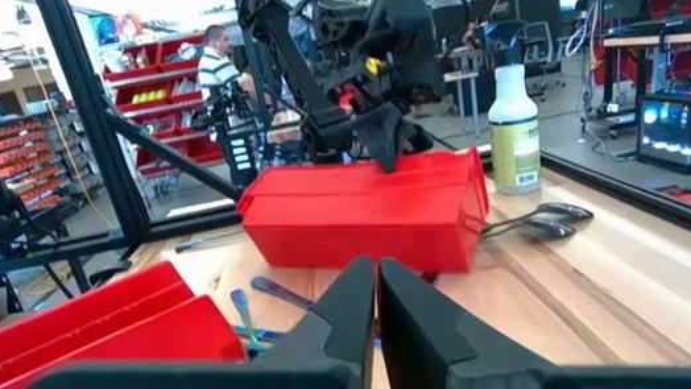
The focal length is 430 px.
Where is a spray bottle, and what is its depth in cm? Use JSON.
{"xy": [513, 123], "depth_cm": 60.9}
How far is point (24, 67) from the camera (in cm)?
382.1
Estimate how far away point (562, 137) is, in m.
3.90
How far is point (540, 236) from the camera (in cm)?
50.5
